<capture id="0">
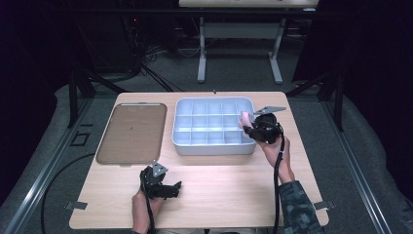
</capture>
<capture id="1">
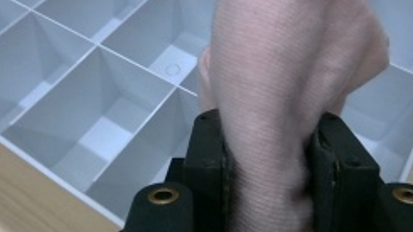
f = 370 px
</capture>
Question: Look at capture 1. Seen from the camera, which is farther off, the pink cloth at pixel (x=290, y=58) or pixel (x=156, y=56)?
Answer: Pixel (x=156, y=56).

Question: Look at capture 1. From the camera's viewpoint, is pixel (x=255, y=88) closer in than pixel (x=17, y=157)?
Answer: Yes.

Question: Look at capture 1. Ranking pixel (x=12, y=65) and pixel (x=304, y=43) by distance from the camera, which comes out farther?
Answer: Pixel (x=12, y=65).

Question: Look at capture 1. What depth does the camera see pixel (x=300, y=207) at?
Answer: 8.3 centimetres.

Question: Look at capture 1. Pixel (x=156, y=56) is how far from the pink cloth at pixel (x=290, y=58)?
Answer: 22.5 centimetres.

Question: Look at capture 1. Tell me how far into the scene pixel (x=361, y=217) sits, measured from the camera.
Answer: 7.2 centimetres.

